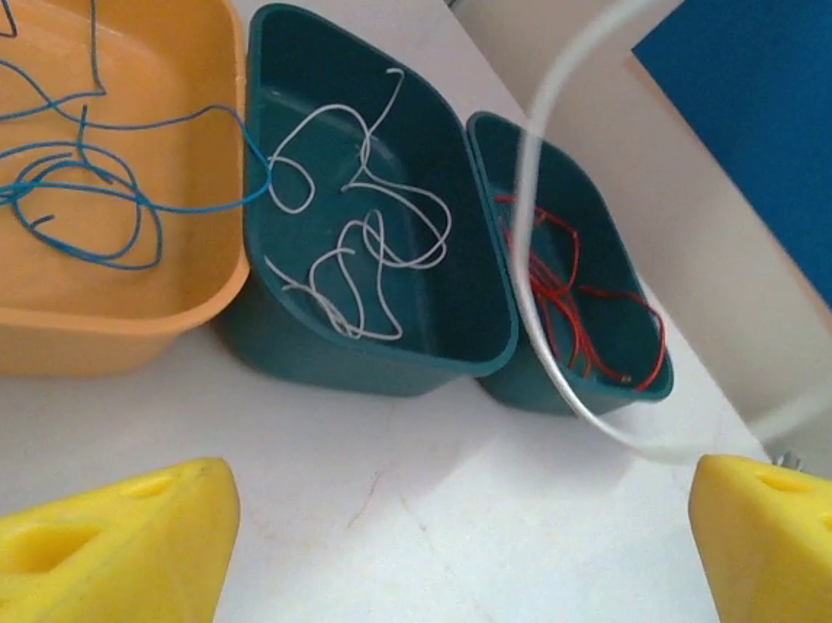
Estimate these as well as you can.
(1) What is the Euclidean distance from the gripper fingertips to the orange tray at [206, 307]? A rough figure will do. Say it as you would aloud.
Solution: Fifteen centimetres
